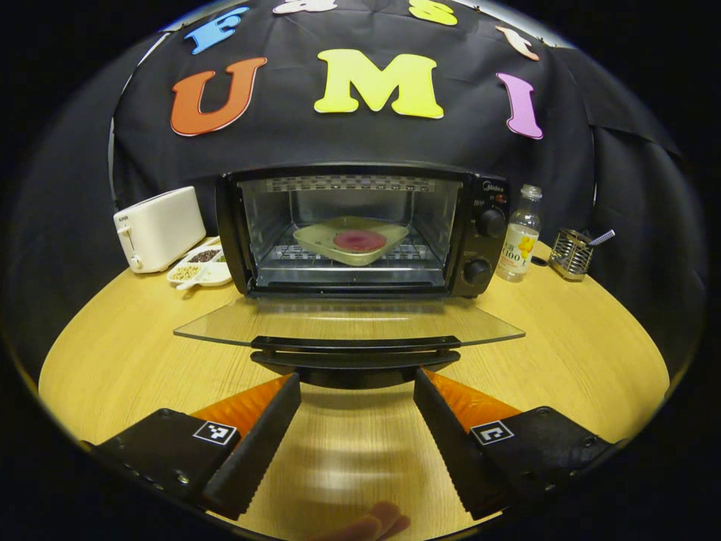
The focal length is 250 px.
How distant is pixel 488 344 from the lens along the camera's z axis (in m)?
0.238

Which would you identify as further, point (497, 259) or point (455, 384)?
point (497, 259)

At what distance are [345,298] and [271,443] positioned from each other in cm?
22.4

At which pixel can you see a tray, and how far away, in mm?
(350, 239), 347 mm

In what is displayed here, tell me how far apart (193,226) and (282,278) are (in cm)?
35.4

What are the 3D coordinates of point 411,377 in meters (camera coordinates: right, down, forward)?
(0.033, 0.079, 0.140)

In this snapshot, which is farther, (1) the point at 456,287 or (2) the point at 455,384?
(1) the point at 456,287

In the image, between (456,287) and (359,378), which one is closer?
(359,378)

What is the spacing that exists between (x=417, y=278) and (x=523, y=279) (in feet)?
0.750

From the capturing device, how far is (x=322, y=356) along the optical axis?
5.58 inches

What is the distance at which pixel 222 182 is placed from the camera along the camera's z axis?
208mm

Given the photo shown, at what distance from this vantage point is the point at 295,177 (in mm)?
218

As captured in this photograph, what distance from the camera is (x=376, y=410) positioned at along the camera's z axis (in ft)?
0.577

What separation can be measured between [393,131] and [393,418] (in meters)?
0.628

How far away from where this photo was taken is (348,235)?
0.358 metres

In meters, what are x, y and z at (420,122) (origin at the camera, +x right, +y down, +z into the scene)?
(0.152, -0.426, 0.483)

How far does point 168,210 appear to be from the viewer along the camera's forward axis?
35.5 cm

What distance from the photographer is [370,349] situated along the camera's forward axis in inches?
5.63
